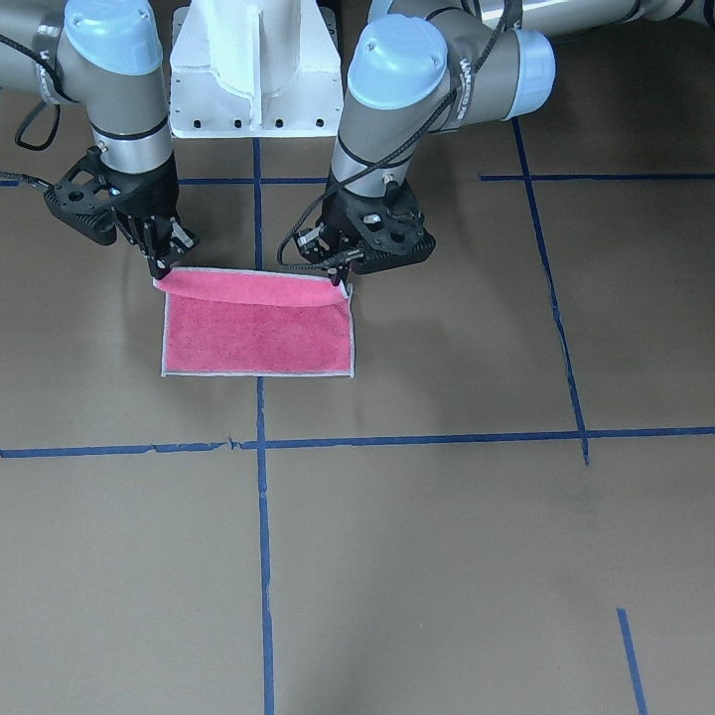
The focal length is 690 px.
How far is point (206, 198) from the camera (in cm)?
97.6
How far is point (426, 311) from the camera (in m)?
0.919
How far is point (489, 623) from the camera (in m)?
0.759
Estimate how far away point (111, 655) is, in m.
0.731
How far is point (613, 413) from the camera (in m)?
0.874
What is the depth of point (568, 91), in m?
1.093
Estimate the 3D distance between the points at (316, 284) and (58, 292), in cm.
34.5
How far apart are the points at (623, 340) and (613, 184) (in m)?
0.258
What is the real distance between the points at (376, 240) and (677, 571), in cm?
52.4
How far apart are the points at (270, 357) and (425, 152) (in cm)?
41.3
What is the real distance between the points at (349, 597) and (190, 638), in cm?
17.9
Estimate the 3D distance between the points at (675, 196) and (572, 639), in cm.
65.9
